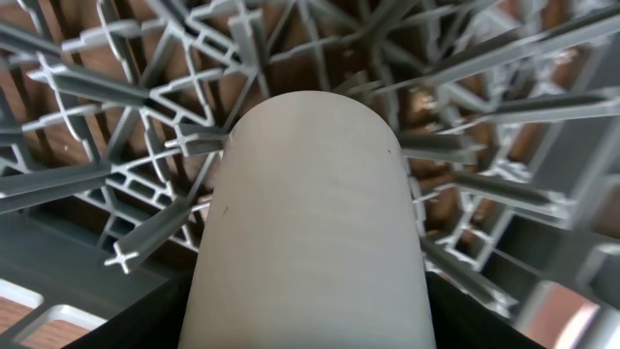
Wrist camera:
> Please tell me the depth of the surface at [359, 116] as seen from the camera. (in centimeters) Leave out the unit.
10.0
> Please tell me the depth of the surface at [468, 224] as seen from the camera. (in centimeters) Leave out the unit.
23.2
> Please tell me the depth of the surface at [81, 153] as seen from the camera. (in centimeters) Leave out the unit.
19.6
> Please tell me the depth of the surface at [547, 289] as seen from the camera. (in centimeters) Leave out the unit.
18.1
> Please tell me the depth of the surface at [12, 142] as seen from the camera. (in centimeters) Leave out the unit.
18.2
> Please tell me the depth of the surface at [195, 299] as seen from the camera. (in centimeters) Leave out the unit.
7.3
